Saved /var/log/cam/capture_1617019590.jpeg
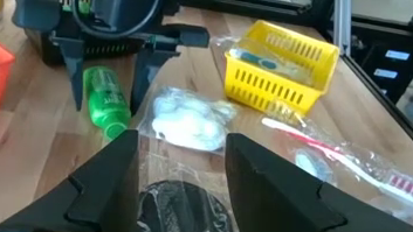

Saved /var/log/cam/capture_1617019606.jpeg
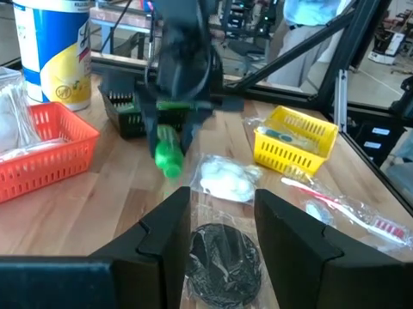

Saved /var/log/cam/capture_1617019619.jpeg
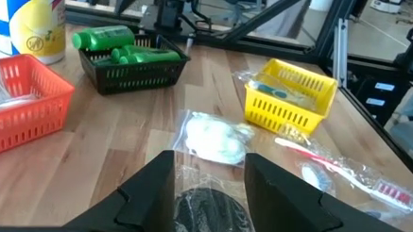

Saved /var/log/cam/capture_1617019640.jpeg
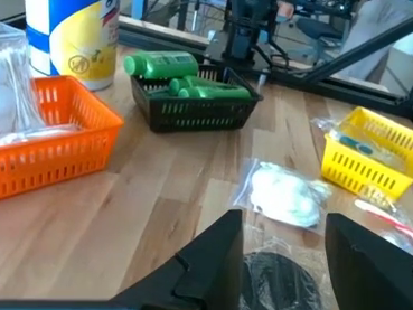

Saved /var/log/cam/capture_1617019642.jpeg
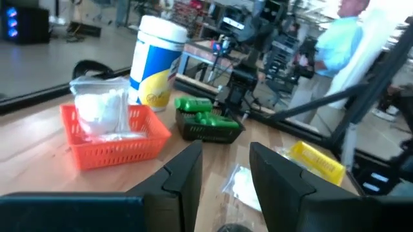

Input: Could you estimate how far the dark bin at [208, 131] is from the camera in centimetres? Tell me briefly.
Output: Close to 46.2 centimetres.
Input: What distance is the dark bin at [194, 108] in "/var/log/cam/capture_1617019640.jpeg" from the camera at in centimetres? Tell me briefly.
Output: Depth: 44.5 centimetres.
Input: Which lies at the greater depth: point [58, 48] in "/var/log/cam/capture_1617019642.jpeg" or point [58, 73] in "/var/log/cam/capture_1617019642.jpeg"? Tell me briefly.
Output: Point [58, 48] in "/var/log/cam/capture_1617019642.jpeg", by depth.
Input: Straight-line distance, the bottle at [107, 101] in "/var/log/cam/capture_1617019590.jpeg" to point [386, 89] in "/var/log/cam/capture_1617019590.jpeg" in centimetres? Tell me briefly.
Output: About 65.8 centimetres.
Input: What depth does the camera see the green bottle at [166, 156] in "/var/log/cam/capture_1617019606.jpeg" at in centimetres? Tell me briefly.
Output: It's 35.5 centimetres away.
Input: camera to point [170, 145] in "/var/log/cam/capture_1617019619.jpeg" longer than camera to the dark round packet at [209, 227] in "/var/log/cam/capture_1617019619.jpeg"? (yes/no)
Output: Yes
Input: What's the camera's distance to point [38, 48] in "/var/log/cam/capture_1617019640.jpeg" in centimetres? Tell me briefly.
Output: 48.0 centimetres.
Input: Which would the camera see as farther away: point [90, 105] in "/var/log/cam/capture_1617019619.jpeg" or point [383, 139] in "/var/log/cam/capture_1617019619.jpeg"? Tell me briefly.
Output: That would be point [383, 139] in "/var/log/cam/capture_1617019619.jpeg".
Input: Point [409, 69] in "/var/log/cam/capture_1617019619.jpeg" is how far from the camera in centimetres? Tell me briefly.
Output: 76.9 centimetres.
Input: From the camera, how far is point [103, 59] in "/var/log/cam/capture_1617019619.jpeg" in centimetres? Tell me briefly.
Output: Point [103, 59] in "/var/log/cam/capture_1617019619.jpeg" sits about 45.3 centimetres away.
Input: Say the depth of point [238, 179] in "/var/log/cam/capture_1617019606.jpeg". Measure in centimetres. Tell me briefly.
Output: Point [238, 179] in "/var/log/cam/capture_1617019606.jpeg" sits about 37.1 centimetres away.
